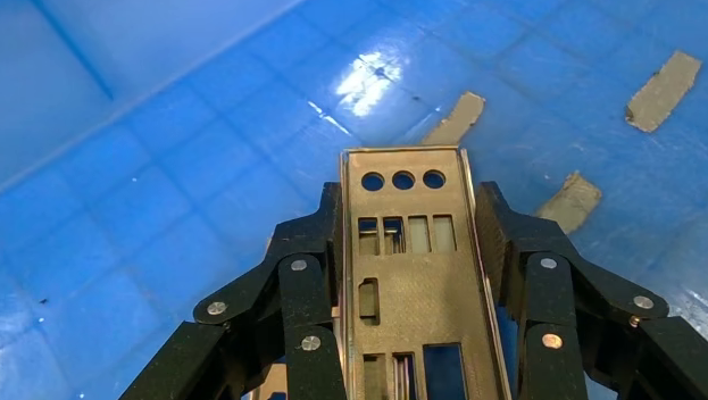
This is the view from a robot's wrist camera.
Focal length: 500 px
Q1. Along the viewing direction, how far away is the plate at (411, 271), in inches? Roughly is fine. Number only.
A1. 6

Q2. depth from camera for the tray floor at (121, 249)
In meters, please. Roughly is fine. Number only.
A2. 0.18

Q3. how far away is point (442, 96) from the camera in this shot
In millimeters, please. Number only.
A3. 199

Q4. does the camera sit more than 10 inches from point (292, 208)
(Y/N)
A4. N

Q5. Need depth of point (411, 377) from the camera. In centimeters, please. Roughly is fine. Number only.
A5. 14

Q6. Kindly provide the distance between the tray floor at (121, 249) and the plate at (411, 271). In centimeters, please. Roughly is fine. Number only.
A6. 10

